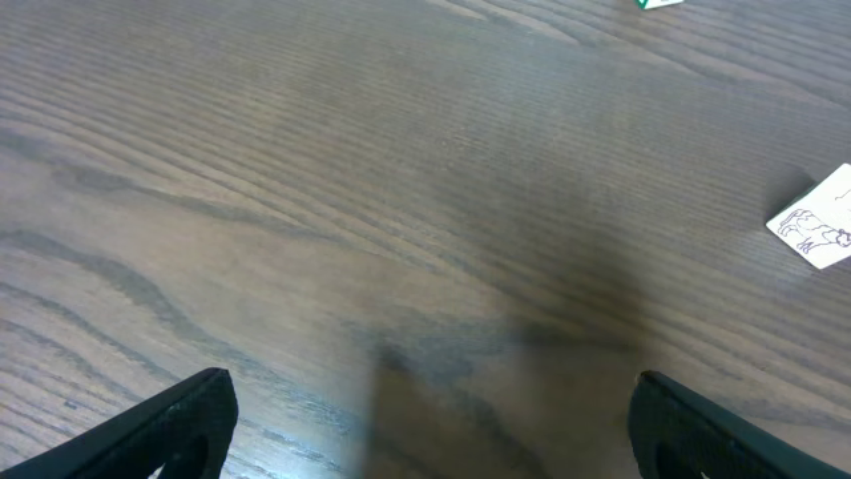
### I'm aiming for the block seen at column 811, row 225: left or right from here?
Right.

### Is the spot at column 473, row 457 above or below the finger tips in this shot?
Below.

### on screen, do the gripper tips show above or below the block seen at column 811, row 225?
Below.

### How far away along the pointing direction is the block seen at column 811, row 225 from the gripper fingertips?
4.2 in.

